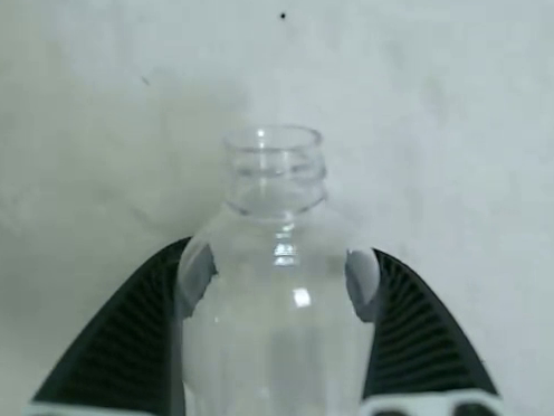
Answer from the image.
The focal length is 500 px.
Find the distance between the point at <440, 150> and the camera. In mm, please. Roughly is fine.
130 millimeters
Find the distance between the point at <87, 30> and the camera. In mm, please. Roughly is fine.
120 millimeters
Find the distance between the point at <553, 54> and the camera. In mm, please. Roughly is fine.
125 millimeters
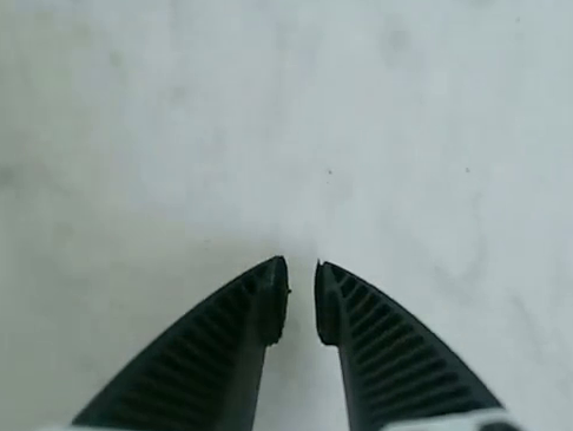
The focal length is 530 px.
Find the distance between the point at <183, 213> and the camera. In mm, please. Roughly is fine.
149 millimeters
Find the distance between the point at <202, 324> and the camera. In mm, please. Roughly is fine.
106 millimeters
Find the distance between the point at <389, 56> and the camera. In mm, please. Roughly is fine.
151 millimeters
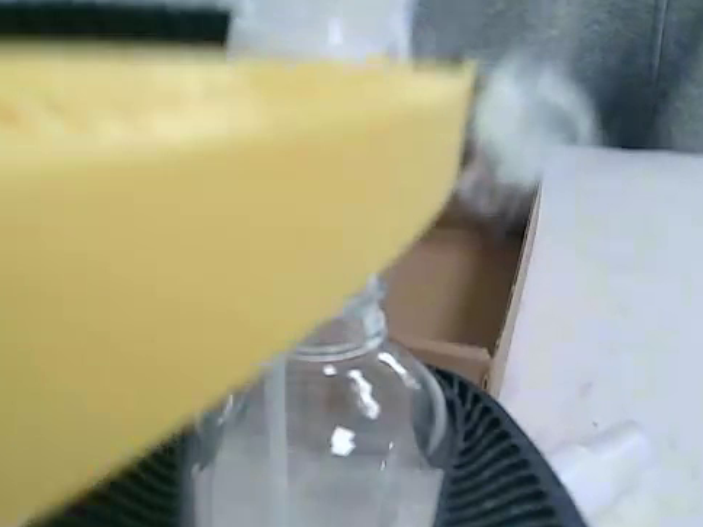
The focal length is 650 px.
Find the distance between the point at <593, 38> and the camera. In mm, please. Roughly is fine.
405 millimeters
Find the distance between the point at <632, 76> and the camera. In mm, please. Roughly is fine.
421 millimeters
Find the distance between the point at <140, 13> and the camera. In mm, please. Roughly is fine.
73 millimeters
